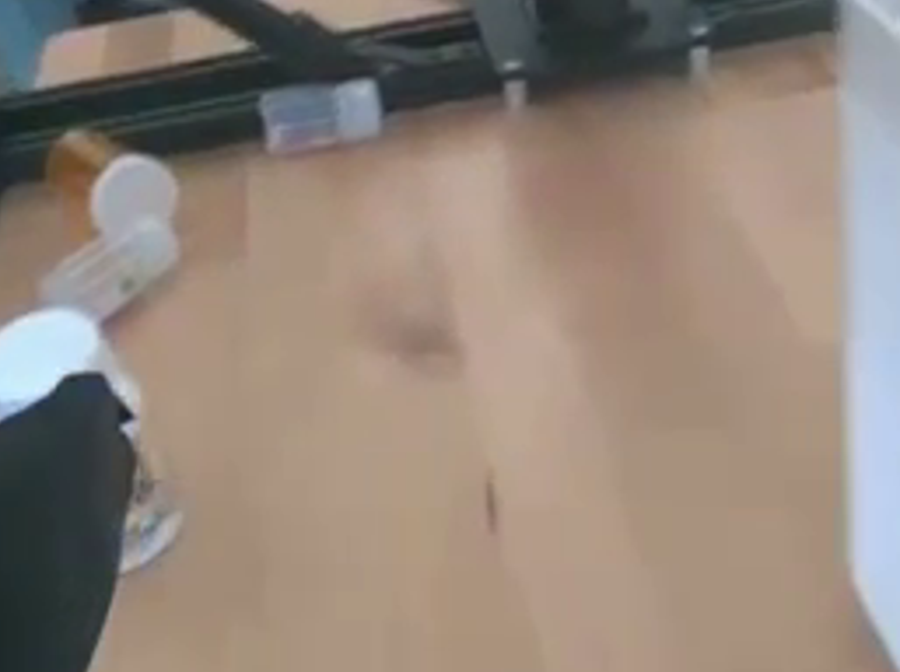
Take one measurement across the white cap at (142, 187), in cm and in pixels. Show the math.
True size ≈ 4.1 cm
Endpoints: (91, 203), (172, 178)
Apparent size = √((172 − 91)² + (203 − 178)²) = 85 px
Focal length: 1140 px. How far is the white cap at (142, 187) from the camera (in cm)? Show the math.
Distance = focal length × true size ÷ apparent size = 1140 × 4.1 ÷ 85 = 55.0 cm
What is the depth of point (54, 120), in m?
0.669
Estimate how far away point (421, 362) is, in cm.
48.5
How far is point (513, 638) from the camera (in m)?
0.375
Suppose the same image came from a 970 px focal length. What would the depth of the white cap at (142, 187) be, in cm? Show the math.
Distance = focal length × true size ÷ apparent size = 970 × 4.1 ÷ 85 = 46.8 cm
